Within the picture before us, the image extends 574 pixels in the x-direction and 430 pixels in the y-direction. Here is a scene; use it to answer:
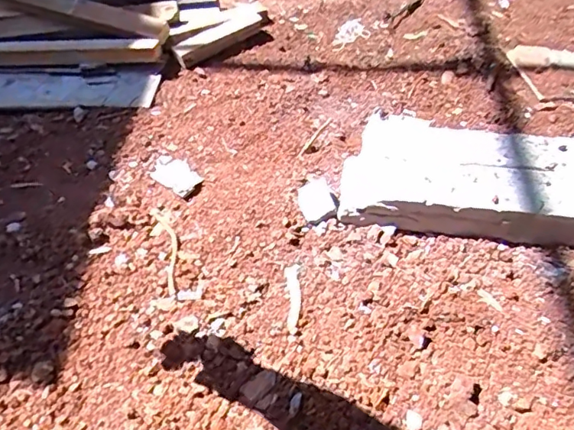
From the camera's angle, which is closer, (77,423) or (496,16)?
(77,423)

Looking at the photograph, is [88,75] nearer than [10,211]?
No

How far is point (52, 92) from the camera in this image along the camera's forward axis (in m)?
1.220

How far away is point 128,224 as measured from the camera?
921mm

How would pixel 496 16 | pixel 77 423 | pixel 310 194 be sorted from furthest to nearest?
pixel 496 16 > pixel 310 194 > pixel 77 423

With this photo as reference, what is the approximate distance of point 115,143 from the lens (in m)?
1.090

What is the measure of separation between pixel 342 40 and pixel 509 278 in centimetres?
79.1

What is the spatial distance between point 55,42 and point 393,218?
97.5 centimetres

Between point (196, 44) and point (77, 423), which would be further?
point (196, 44)

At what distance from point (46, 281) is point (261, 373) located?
401 mm

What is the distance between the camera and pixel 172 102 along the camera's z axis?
1.190 metres

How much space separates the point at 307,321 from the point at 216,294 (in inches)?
6.02

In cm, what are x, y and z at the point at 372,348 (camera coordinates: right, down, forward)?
(12.2, 19.0, 72.3)

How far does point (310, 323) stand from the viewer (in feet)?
2.541

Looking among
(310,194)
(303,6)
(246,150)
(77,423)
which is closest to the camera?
(77,423)

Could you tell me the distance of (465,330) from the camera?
71.6 centimetres

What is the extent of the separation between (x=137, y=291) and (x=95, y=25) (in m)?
0.756

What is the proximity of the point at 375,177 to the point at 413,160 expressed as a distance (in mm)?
72

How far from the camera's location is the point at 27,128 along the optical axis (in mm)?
1145

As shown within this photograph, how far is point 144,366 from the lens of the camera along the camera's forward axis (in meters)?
0.766

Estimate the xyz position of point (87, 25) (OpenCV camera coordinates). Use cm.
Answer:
(-47.6, -45.5, 129.2)

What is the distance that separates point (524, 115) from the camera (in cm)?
104.2

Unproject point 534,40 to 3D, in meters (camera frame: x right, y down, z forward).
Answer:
(0.640, -0.451, 1.285)
